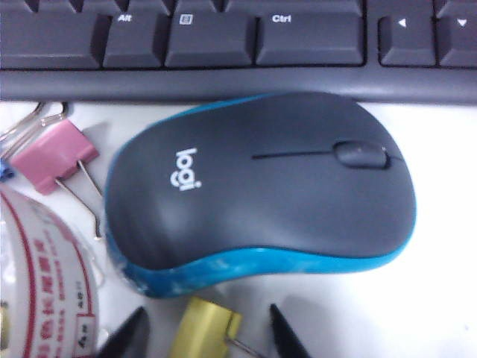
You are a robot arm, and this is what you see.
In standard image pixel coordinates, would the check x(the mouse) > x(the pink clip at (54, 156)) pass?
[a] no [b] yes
[b]
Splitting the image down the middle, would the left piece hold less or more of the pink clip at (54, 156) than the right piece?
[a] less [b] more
[b]
